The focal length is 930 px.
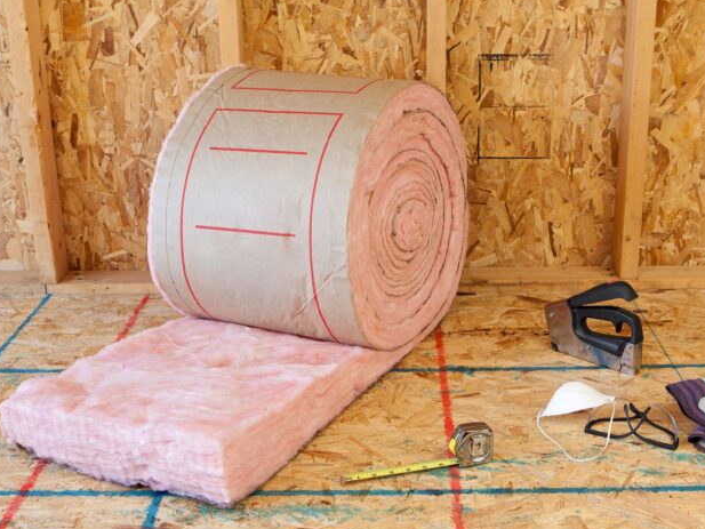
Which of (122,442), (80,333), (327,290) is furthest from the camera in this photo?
(80,333)

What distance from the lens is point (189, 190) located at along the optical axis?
2515 mm

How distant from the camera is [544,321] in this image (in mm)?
2963

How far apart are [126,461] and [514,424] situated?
3.07 ft

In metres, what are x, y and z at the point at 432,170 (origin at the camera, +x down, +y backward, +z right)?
(-0.28, -2.80, 0.24)

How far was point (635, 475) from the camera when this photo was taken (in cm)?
206

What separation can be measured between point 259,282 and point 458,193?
814mm

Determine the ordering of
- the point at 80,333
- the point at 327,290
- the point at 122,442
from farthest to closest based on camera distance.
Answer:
the point at 80,333
the point at 327,290
the point at 122,442

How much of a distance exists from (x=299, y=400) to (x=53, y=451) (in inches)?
22.7

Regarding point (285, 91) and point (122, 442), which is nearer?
point (122, 442)

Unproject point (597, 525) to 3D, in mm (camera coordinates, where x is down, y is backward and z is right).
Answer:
(528, -1886, 495)

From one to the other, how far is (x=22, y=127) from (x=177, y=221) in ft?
3.17

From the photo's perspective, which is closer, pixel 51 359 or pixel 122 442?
pixel 122 442

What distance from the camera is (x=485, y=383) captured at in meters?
2.53

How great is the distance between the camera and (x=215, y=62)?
10.6 feet

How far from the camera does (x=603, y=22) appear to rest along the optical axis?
3158mm

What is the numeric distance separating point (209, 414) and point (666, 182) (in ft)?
6.54

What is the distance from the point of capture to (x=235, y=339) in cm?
252

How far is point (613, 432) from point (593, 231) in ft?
4.09

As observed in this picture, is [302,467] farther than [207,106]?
No

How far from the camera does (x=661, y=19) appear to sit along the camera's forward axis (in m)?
3.13

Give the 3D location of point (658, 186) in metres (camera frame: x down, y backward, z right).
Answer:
(-0.27, -3.29, 1.08)

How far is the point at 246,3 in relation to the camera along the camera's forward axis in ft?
10.4
